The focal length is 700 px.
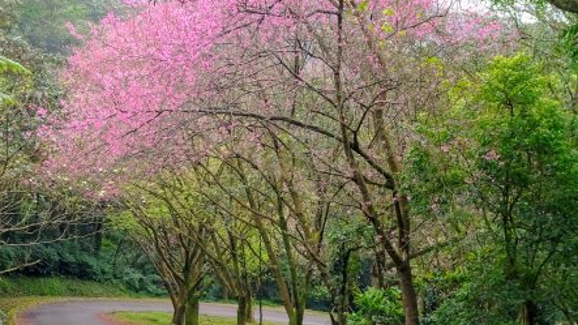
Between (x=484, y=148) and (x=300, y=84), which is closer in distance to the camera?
(x=484, y=148)

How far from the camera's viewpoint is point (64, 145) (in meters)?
16.1

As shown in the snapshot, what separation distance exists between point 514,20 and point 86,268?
32.6 meters

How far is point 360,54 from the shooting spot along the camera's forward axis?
1044cm

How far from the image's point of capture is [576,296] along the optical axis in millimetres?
9327

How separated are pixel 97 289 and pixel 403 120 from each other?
104 ft

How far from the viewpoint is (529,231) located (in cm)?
902

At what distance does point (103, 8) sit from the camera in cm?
4116

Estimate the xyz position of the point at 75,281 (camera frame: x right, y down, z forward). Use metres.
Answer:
(-12.02, 6.67, 39.42)

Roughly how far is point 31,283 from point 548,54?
3110cm

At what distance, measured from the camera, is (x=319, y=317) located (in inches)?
1499

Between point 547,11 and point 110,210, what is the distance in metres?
14.5

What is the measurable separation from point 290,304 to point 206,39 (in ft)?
33.3

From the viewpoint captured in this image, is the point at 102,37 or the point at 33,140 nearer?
the point at 33,140

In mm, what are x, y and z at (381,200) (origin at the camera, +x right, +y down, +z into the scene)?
(1582, 646, 12101)

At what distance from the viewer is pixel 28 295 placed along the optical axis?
115ft

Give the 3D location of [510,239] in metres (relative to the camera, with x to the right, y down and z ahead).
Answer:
(2.87, 0.99, 9.21)

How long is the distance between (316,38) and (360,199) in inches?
123

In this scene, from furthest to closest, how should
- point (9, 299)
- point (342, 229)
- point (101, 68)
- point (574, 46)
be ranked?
point (9, 299)
point (101, 68)
point (342, 229)
point (574, 46)

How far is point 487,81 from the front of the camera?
8.69 m

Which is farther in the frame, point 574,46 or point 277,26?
point 277,26

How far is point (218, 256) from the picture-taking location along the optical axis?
22279 millimetres

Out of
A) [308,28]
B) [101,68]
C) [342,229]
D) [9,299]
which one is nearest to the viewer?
[308,28]
